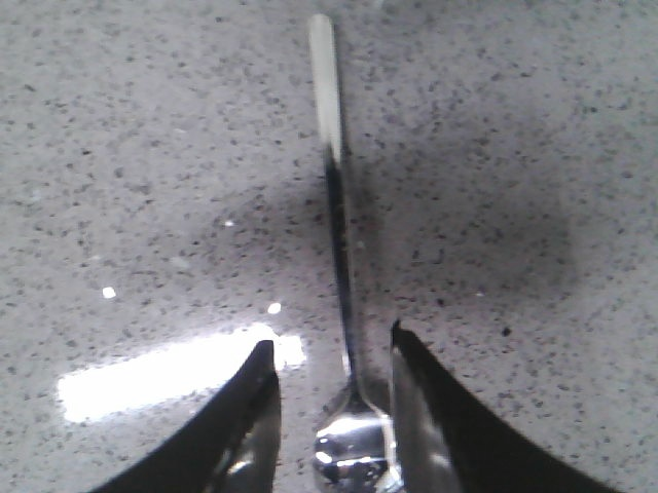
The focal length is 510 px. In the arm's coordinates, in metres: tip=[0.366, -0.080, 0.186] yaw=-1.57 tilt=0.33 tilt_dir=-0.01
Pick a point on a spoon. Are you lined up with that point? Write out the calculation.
Spoon: pixel (355, 461)
Where the gripper would land: (336, 312)
Error right in the picture ≈ 0.007 m
Error up in the picture ≈ -0.056 m
Picture right, in the arm's axes = (cos(yaw), sin(yaw)) = (cos(-1.57), sin(-1.57)) = (0.001, -1.000)
Picture up, in the arm's axes = (-sin(yaw), cos(yaw)) = (1.000, 0.001)
Move = error right * picture right + error up * picture up = 0.007 * (0.001, -1.000) + (-0.056) * (1.000, 0.001) = (-0.056, -0.007) m
Target = tip + move = (0.366, -0.080) + (-0.056, -0.007) = (0.310, -0.087) m
Length of the move = sqrt((-0.056)^2 + (-0.007)^2) = 0.056 m
Lined up (within 0.02 m)? 0.056 >= 0.02, so no
